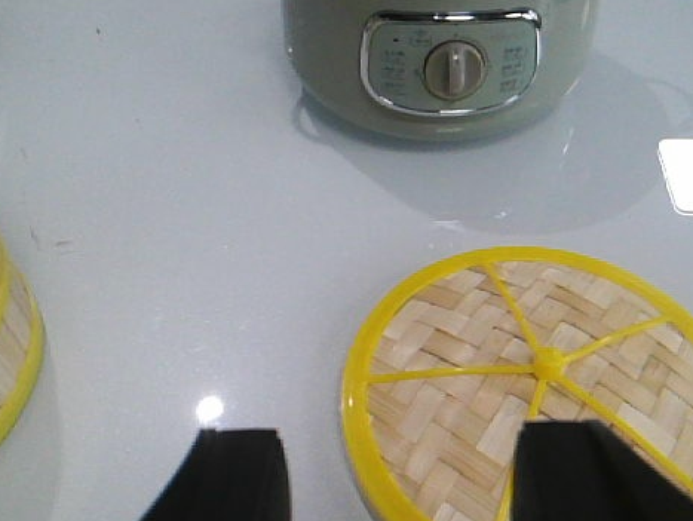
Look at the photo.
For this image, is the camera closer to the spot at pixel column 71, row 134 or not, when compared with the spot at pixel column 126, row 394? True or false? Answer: false
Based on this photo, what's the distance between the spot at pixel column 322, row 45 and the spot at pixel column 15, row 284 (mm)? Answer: 258mm
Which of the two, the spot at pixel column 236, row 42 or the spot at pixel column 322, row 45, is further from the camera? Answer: the spot at pixel column 236, row 42
